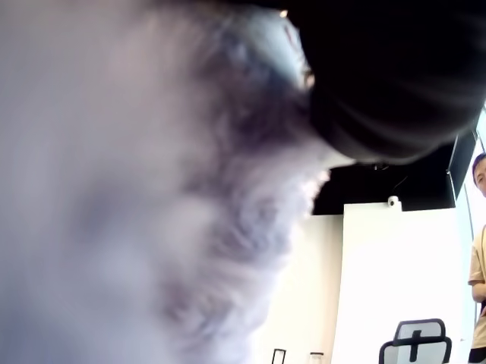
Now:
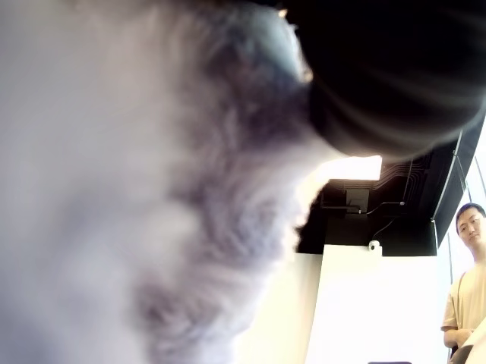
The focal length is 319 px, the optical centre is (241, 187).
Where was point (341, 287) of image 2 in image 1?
[365, 245]
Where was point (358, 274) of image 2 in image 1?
[380, 231]
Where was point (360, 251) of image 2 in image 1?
[380, 208]
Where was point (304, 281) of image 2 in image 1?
[328, 243]
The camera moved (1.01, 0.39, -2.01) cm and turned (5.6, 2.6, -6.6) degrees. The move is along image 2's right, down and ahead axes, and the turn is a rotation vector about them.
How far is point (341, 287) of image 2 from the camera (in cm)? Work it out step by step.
Same point in image 1: (365, 245)
Lens distortion: too large to triangulate
Depth by eye ≈ 315.5 cm
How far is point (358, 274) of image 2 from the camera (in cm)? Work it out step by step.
Same point in image 1: (380, 231)
Lens distortion: too large to triangulate
Depth by eye ≈ 322.2 cm
